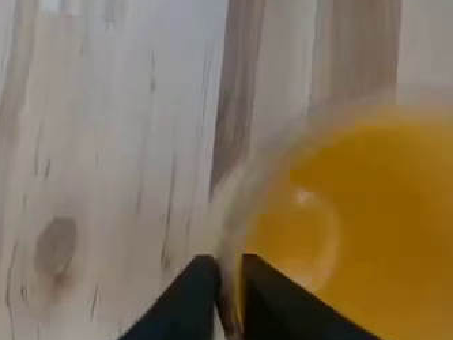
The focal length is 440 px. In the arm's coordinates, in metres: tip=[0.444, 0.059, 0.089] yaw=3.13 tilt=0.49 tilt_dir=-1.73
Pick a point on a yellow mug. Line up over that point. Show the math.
Yellow mug: at (393, 208)
Going straight down, the gripper lands at: (195, 263)
Offset right in the picture ≈ 0.053 m
Offset up in the picture ≈ 0.018 m
Picture right, in the arm's axes = (cos(yaw), sin(yaw)) = (cos(3.13), sin(3.13)) = (-1.000, 0.012)
Picture up, in the arm's axes = (-sin(yaw), cos(yaw)) = (-0.012, -1.000)
Move = offset right · picture right + offset up · picture up = 0.053 · (-1.000, 0.012) + 0.018 · (-0.012, -1.000) = (-0.053, -0.017) m
Target = tip + move = (0.444, 0.059) + (-0.053, -0.017) = (0.391, 0.042) m
Distance to move = √((-0.053)² + (-0.017)²) = 0.056 m
Lined up before the move (within 0.02 m)? 0.056 ≥ 0.02, so no
